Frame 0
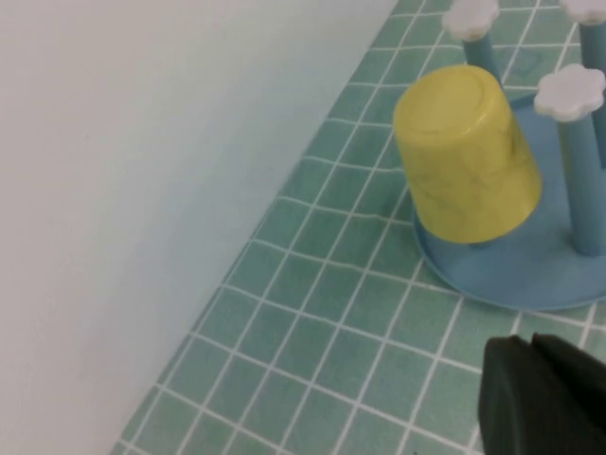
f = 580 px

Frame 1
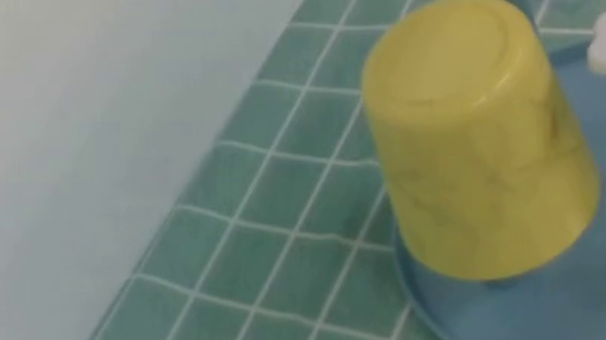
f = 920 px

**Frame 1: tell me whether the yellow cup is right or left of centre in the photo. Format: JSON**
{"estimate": "right"}

